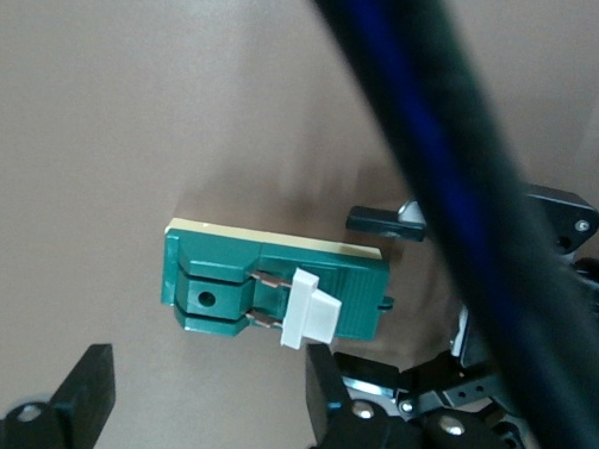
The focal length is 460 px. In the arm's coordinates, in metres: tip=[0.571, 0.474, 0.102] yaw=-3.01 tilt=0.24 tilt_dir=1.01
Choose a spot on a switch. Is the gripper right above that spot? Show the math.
Switch: pixel (273, 294)
Spot straight below the gripper: (234, 286)
Gap right in the image ≈ 0.018 m
Gap up in the image ≈ -0.011 m
Image right, in the arm's axes = (cos(yaw), sin(yaw)) = (cos(-3.01), sin(-3.01)) = (-0.991, -0.131)
Image up, in the arm's axes = (-sin(yaw), cos(yaw)) = (0.131, -0.991)
Move = gap right × image right + gap up × image up = 0.018 × (-0.991, -0.131) + (-0.011) × (0.131, -0.991) = (-0.019, 0.009) m
New position = tip + move = (0.571, 0.474) + (-0.019, 0.009) = (0.552, 0.483) m
Distance to move = √((-0.019)² + 0.009²) = 0.021 m
Lined up (within 0.02 m)? 0.021 ≥ 0.02, so no
